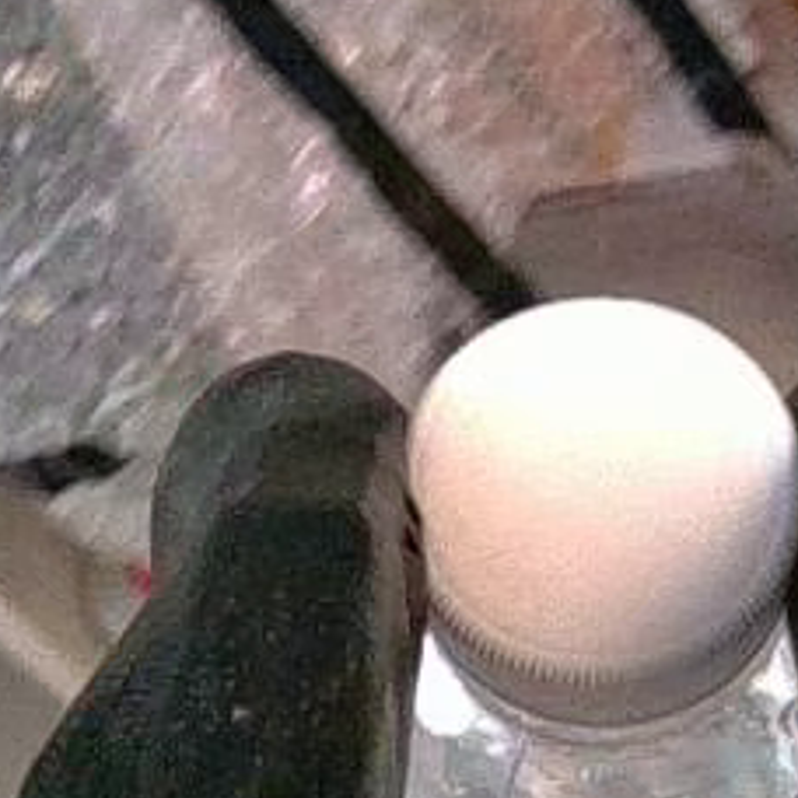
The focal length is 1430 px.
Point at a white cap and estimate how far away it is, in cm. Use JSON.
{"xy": [607, 488], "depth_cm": 9.1}
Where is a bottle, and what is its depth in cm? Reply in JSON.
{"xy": [607, 743], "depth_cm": 9.8}
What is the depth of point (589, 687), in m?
0.09
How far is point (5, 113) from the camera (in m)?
0.21
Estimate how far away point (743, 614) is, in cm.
9.0
